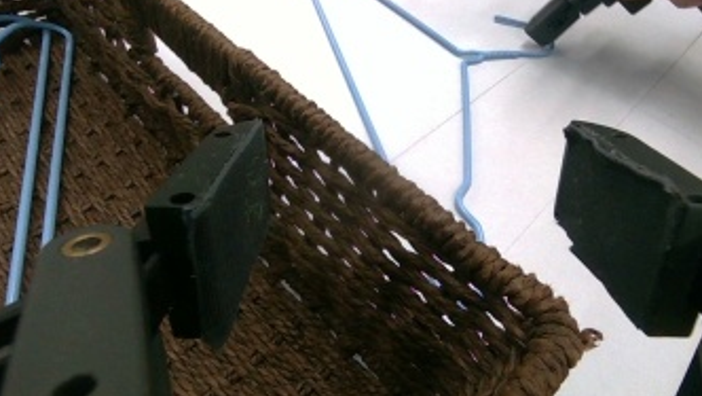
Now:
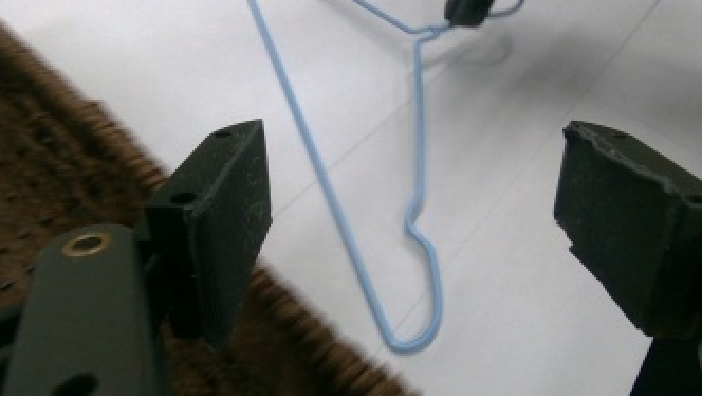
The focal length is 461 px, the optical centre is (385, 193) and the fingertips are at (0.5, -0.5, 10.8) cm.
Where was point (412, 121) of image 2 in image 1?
[460, 129]
